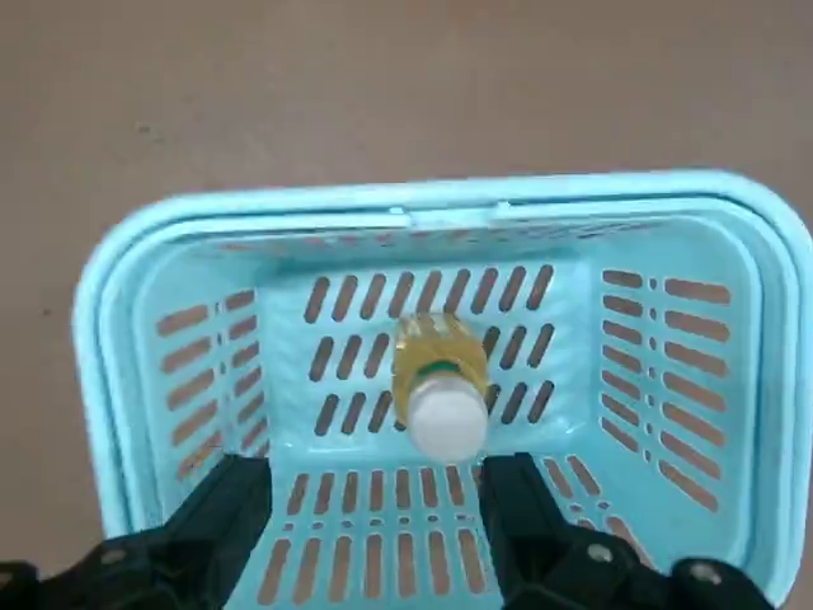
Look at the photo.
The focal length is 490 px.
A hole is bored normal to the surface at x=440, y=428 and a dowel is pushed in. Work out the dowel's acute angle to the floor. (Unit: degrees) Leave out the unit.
81
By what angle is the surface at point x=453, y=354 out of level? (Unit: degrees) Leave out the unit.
72
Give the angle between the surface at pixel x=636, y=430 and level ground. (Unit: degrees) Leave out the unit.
85
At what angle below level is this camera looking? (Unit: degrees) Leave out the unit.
81
